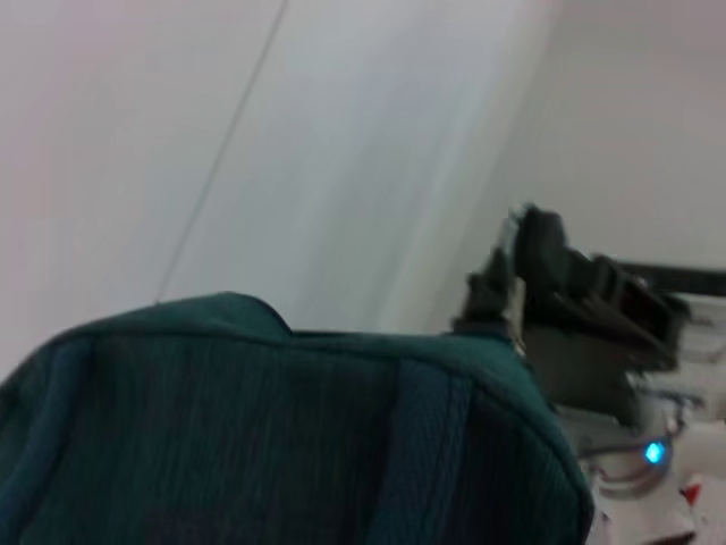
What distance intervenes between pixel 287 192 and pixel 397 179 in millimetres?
323

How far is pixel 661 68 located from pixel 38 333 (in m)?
1.47

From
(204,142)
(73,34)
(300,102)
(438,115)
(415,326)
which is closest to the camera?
(73,34)

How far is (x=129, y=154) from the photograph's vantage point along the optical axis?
51.0 cm

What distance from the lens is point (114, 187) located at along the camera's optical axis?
20.00 inches

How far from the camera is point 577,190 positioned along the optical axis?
60.63 inches

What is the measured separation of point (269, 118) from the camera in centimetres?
65.7

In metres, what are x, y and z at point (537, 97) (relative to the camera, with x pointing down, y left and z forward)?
(-0.407, -0.413, 1.585)

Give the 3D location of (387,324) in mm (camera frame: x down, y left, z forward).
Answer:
(89, -58, 1266)

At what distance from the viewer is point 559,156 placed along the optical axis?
155.7cm

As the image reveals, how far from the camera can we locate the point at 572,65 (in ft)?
5.19

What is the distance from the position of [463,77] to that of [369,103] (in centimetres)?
33.7

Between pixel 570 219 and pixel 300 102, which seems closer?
pixel 300 102

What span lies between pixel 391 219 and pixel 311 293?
0.23 meters

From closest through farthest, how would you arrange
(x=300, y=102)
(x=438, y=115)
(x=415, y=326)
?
(x=300, y=102) → (x=438, y=115) → (x=415, y=326)

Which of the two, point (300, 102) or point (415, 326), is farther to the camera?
point (415, 326)

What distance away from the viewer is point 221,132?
1.959ft

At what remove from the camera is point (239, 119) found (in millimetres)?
615

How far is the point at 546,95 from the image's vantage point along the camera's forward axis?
1.58 m

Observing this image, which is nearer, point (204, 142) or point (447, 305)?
point (204, 142)

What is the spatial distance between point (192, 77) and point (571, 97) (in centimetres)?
122.8

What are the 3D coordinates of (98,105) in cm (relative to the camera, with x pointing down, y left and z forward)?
(-11.4, 17.2, 46.5)

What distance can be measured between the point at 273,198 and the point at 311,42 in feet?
0.52
